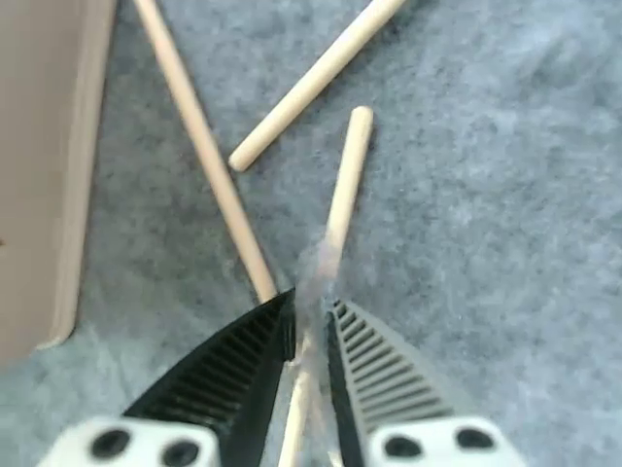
Q1. depth of the point at <474, 248>
In cm, please.
A1. 11.9 centimetres

Q2. Find the distance between the point at <107, 49> and the point at <607, 288>. In cm, please.
A2. 15.2 centimetres

Q3. Range to the point at <288, 412> in cm?
A3. 14.7 centimetres

Q4. From where this photo was taken, how far away is the point at <120, 30> in cm?
A4. 12.6 centimetres

Q5. i need the depth for the point at <107, 49>
In cm, please.
A5. 12.7 centimetres

Q6. Please report the distance between the lens and the point at <6, 70>. In cm, please.
A6. 10.2 centimetres

Q7. What depth would a depth sensor at the camera report for the point at <201, 360> in cm?
A7. 9.9 centimetres

Q8. Say the depth of the point at <607, 288>. In cm, please.
A8. 11.4 centimetres

